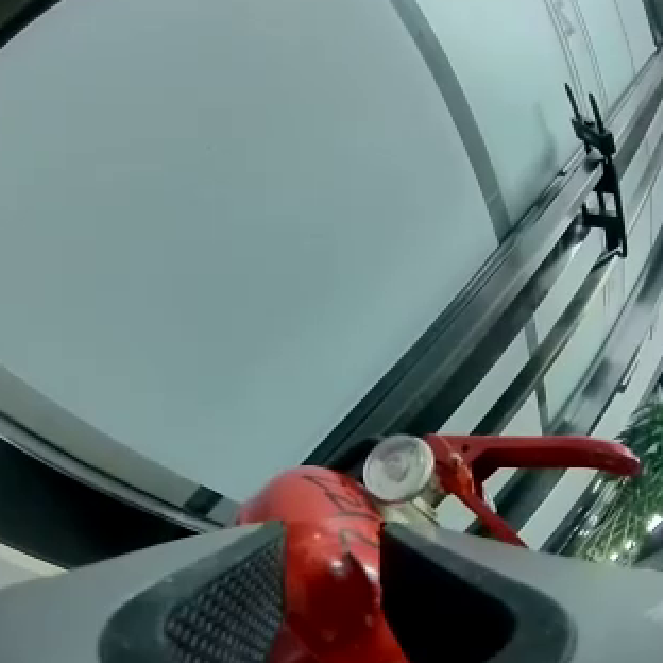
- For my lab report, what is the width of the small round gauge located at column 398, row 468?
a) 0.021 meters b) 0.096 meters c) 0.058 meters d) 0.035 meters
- d
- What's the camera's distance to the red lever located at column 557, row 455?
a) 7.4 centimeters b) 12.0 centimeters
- b
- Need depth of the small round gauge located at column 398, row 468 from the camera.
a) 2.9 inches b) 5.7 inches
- b
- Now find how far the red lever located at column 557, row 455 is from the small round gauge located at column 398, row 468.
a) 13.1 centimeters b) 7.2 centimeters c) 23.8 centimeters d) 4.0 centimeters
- b
